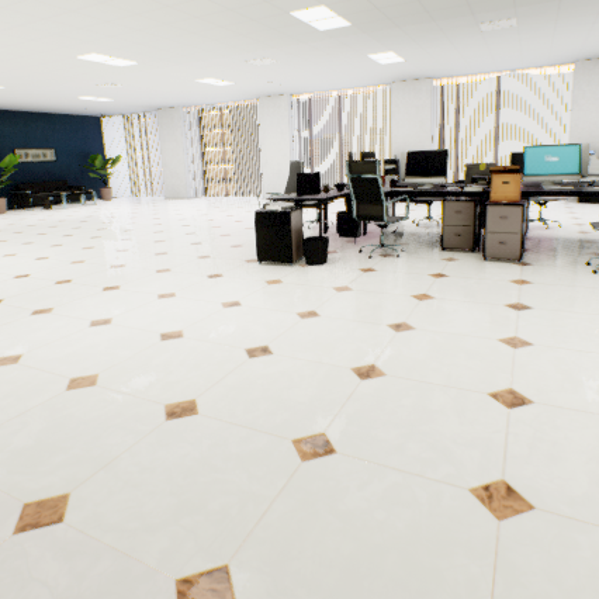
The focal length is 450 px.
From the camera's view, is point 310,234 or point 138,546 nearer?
point 138,546

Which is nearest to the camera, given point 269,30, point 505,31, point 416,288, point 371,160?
point 416,288

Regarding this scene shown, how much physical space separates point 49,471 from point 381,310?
2501 millimetres

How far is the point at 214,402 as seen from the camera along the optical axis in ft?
8.03

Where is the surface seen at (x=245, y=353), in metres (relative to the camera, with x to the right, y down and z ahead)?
(-0.35, 0.33, 3.01)

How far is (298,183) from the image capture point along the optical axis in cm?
551

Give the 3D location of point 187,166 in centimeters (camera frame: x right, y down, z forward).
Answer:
(-376, -453, 1466)

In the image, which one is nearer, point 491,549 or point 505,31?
point 491,549

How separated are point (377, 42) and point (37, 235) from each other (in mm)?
7038

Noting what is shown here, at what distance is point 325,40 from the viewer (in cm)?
650

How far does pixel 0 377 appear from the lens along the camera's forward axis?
283cm

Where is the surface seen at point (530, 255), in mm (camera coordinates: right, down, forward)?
(2714, -549, 5263)

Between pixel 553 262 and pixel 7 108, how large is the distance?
14.8 metres

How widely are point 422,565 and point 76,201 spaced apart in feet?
55.1

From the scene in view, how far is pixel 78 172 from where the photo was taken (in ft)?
50.4

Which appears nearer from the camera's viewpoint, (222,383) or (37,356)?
(222,383)

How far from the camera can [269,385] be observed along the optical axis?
259cm

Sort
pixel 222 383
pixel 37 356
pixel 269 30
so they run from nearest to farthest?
pixel 222 383 → pixel 37 356 → pixel 269 30

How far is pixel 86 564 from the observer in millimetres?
1556

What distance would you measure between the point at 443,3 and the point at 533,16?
5.34ft

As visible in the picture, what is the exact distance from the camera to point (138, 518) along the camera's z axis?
68.0 inches

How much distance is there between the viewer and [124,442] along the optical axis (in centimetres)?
216

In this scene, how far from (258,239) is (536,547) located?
4190 millimetres
